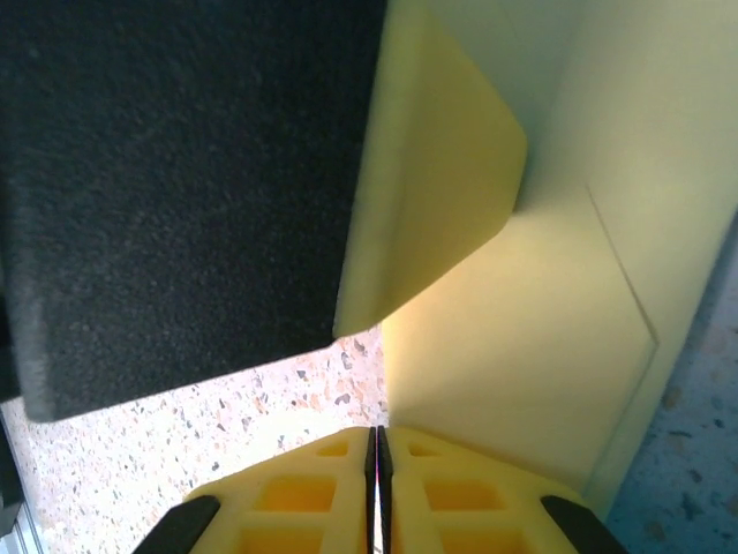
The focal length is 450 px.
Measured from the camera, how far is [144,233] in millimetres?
41

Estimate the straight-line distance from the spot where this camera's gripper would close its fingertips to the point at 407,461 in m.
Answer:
0.021

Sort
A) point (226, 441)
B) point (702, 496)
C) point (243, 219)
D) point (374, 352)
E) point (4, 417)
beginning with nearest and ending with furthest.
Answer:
point (243, 219)
point (702, 496)
point (374, 352)
point (226, 441)
point (4, 417)

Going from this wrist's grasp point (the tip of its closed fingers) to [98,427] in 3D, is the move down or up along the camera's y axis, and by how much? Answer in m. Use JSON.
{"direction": "down", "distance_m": 0.028}

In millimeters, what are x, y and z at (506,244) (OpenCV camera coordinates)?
(23, -6, 77)

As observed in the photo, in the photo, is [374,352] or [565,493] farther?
[374,352]

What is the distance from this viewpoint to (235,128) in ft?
0.129

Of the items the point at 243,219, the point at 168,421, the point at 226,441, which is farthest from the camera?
the point at 168,421

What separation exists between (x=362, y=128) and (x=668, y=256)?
4.9 centimetres

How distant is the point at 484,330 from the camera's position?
0.263 feet

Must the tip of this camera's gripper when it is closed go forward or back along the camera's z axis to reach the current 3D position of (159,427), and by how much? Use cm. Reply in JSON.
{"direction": "forward", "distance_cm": 6.5}

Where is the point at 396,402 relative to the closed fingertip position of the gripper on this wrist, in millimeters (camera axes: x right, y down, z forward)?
(4, -10, 0)

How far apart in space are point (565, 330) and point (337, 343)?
0.164 ft

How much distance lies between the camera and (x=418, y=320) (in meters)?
0.088

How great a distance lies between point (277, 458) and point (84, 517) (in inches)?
7.88

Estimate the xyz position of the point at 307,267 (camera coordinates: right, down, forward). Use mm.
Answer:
(-6, -1, 46)

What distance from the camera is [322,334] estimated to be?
0.162ft

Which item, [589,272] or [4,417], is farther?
[4,417]

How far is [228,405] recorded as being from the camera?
0.131 meters

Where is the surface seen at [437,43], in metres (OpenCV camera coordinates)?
(0.006, -0.022, 0.041)

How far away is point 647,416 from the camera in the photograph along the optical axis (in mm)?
66

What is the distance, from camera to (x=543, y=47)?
0.071m

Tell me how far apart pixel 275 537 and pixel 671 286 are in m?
0.064

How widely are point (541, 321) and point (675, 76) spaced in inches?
1.55

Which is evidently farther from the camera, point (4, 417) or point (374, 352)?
point (4, 417)

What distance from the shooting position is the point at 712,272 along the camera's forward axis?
60 mm

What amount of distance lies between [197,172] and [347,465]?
0.052 meters
